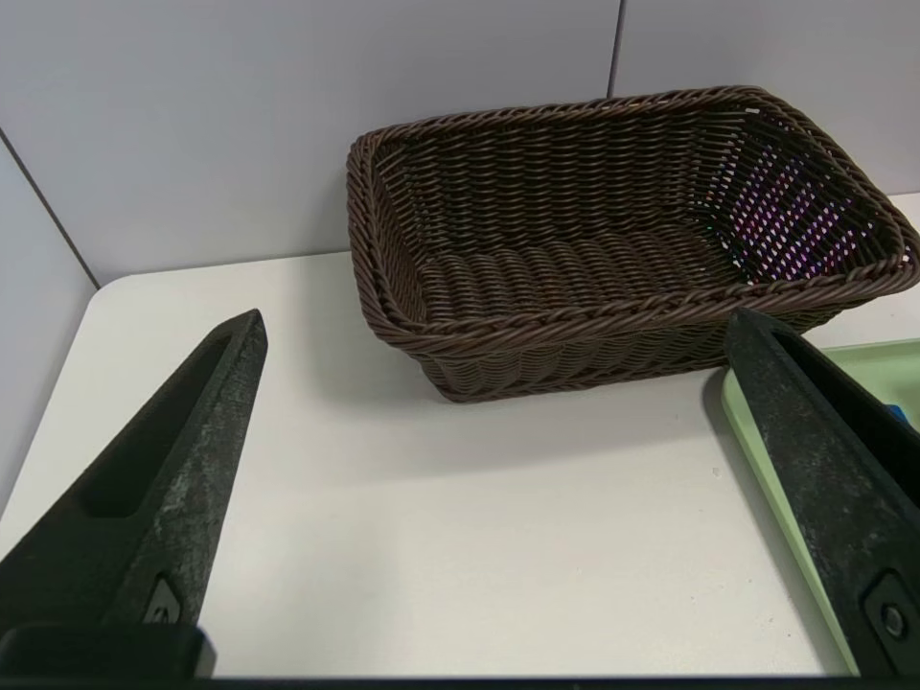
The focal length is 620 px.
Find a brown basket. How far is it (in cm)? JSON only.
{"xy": [628, 316], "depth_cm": 29.6}
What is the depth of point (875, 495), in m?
0.08
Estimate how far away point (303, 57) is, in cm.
38.5
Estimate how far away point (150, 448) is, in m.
0.08
